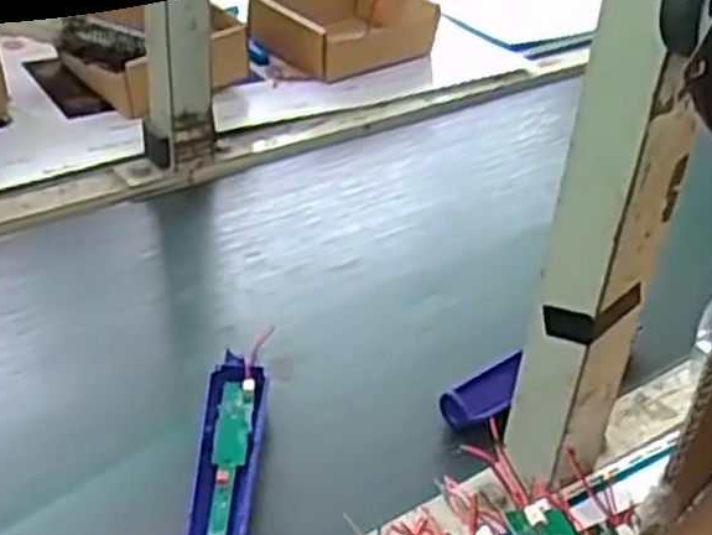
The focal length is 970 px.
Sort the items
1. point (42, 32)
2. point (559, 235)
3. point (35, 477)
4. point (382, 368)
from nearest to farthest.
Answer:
1. point (559, 235)
2. point (35, 477)
3. point (382, 368)
4. point (42, 32)

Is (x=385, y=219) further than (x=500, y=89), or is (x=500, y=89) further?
(x=500, y=89)

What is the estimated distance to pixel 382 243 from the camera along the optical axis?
799 millimetres

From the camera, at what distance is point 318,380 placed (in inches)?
25.57

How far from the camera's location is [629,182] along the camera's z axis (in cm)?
44.7

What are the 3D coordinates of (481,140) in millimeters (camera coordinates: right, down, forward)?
(122, -124, 958)

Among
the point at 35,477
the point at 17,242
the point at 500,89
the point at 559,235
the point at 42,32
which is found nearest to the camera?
the point at 559,235

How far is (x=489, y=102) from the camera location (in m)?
1.03

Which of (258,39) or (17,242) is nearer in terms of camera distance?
(17,242)

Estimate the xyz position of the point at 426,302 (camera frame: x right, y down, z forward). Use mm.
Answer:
(53, 27, 736)

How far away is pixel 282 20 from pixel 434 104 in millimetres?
187

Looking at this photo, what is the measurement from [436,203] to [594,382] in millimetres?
358

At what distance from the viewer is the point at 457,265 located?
77.1cm

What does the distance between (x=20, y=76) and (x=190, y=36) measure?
0.936 feet

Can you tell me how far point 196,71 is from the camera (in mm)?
818

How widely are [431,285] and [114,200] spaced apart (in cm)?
28.3

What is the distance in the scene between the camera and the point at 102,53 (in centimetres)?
94.6

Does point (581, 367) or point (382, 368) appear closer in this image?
point (581, 367)

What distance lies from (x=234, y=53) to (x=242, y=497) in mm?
558

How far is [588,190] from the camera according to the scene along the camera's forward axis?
467 mm

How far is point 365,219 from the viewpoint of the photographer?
0.82 meters

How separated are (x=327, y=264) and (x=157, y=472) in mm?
253

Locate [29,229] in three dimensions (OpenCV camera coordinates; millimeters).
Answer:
(-265, -31, 782)
